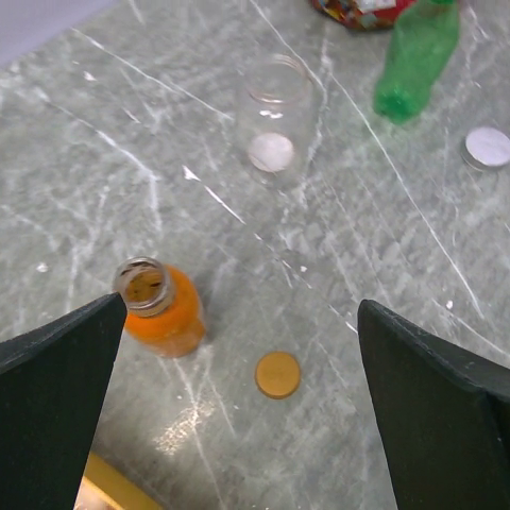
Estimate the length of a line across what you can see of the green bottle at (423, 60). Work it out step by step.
Actual span ≈ 5.9 cm
Endpoints: (388, 50), (444, 67)
Span in the image = √((444 - 388)² + (67 - 50)²) = 59 px
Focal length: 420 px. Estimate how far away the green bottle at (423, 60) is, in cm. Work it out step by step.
Distance = focal length × actual span / span in the image = 420 × 5.9 / 59 = 42.0 cm
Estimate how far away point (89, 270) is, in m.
0.409
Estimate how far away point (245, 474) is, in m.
0.339
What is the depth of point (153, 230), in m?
0.426
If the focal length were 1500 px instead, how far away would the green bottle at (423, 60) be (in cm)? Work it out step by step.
Distance = focal length × actual span / span in the image = 1500 × 5.9 / 59 = 150.0 cm
